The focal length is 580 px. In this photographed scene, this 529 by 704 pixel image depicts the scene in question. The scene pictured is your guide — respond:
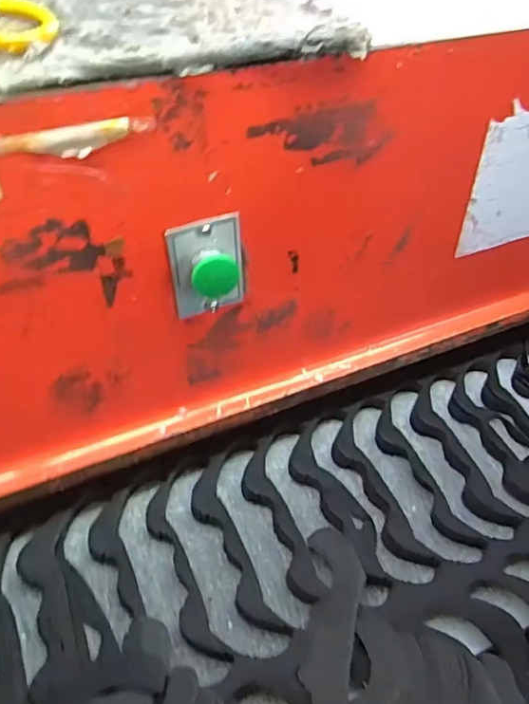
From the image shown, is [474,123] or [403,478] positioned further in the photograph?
[403,478]

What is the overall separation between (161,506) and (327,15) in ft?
1.52

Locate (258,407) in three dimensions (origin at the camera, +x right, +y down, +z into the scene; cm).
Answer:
(-0.5, 6.1, 62.3)

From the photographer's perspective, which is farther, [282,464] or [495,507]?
[282,464]

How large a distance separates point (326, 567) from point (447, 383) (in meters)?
0.31

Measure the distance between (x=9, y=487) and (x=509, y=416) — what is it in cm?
55.6

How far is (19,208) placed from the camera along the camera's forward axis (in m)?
0.41

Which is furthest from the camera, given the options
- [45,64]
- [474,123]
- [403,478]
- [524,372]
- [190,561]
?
[524,372]

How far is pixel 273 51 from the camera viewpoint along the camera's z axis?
15.55 inches

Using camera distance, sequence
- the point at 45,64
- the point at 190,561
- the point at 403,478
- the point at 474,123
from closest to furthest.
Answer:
the point at 45,64
the point at 474,123
the point at 190,561
the point at 403,478

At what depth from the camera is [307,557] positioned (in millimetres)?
563

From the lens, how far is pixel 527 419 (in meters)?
0.68

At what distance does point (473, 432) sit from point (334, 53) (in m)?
0.46

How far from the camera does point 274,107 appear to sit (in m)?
0.43

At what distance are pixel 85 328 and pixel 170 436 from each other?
0.504 feet

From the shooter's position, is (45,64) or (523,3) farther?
(523,3)

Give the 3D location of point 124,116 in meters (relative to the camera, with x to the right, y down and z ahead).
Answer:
(-0.088, -0.150, 0.389)

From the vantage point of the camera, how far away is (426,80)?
461 millimetres

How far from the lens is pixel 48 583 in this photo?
1.820ft

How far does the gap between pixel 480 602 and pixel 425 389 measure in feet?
0.87

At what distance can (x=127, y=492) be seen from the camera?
623 mm

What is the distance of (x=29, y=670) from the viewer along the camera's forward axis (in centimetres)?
52.2

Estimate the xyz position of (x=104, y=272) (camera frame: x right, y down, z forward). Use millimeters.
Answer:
(-121, -60, 463)
